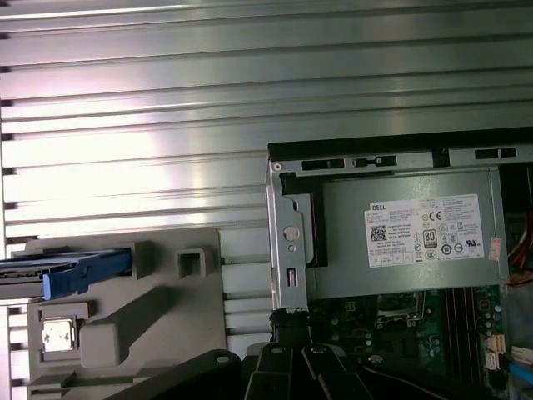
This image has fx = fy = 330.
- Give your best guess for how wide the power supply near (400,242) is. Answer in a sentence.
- Measured across, the power supply near (400,242) comes to 7.8 centimetres.
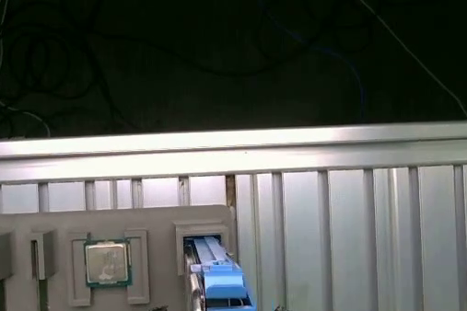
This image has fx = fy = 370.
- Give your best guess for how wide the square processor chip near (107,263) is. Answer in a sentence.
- Measured across, the square processor chip near (107,263) comes to 3.6 centimetres.
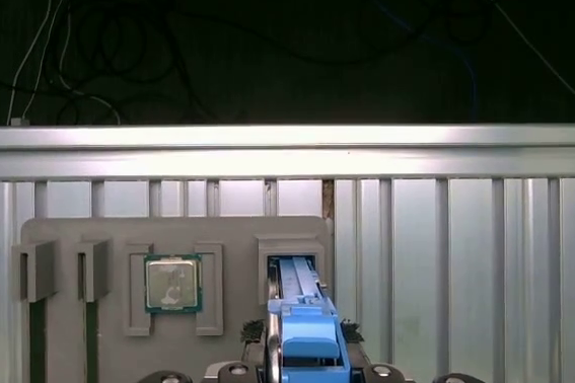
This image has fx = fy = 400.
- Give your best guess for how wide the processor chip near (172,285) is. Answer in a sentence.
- Measured across, the processor chip near (172,285) comes to 3.7 centimetres.
